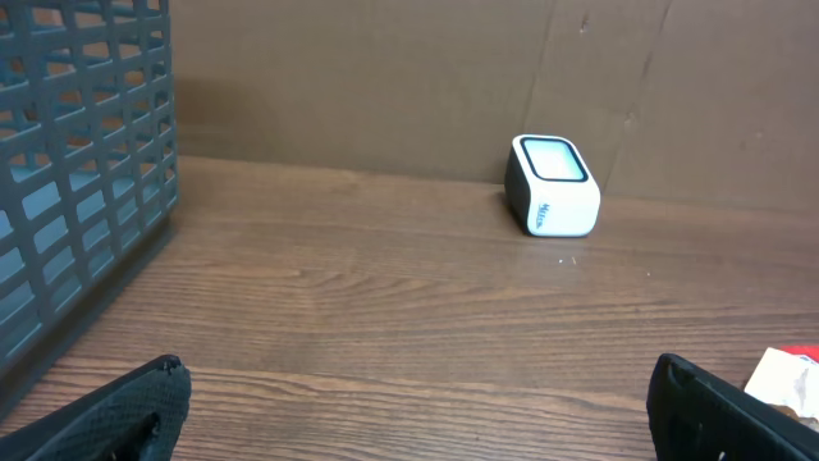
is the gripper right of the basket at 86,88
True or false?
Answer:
true
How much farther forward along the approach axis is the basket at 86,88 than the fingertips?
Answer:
7.7in
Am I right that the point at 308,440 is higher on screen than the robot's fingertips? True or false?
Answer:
false
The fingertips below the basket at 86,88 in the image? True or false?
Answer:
true
